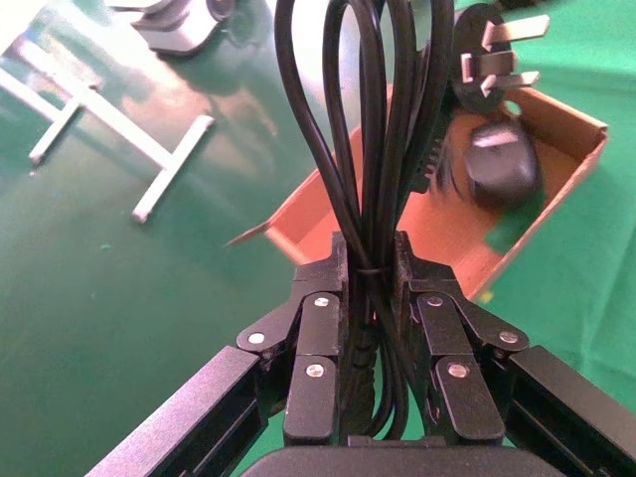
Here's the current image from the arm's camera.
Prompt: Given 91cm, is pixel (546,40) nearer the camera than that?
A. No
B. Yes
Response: B

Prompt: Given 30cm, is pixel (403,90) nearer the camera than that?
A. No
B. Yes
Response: B

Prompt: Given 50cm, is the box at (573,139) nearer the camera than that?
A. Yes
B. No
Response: A

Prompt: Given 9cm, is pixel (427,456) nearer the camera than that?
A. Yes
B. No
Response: A

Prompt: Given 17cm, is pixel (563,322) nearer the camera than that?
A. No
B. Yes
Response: A

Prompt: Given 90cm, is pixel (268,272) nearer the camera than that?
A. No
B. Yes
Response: B

